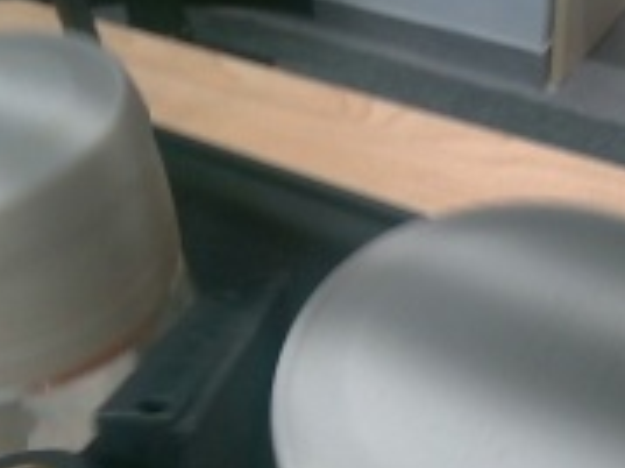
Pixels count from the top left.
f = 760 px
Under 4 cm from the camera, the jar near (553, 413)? no
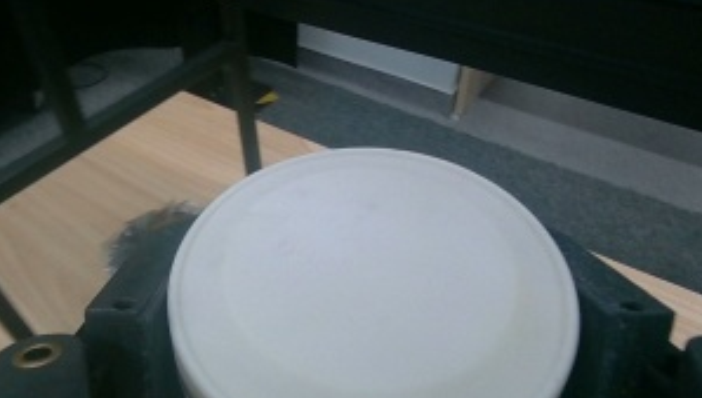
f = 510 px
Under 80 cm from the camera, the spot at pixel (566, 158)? no
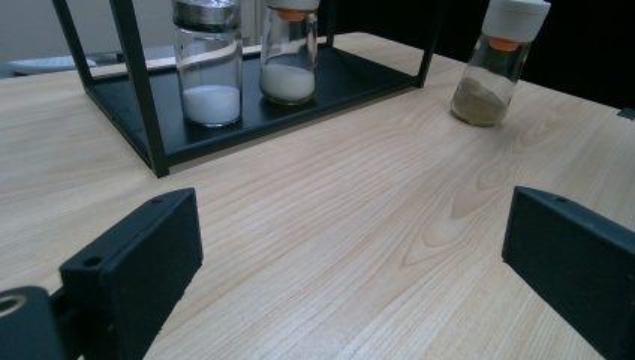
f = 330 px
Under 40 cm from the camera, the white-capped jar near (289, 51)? yes
